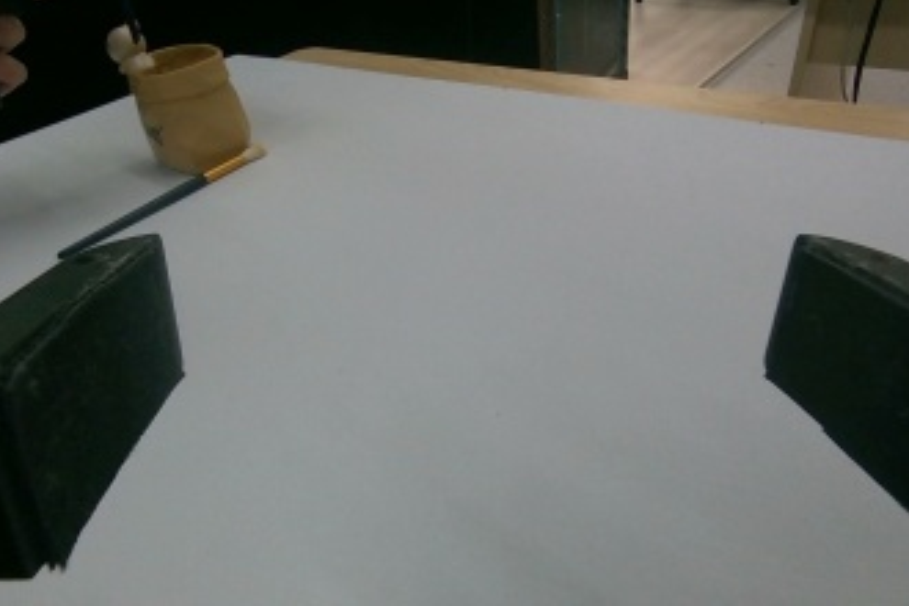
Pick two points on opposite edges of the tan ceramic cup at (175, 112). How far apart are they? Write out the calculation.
Real size ≈ 6.8 cm
Edges: (145, 125), (232, 90)
Size in pixels = sqrt((232 - 145)^2 + (125 - 90)^2) = 94 px
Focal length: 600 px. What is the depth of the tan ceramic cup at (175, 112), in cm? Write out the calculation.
Distance = focal length * real size / size in pixels = 600 * 6.8 / 94 = 43.4 cm
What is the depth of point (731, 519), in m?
0.177
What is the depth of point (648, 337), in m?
0.243
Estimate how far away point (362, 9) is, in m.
1.580
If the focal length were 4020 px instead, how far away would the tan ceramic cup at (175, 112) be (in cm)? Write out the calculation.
Distance = focal length * real size / size in pixels = 4020 * 6.8 / 94 = 290.8 cm
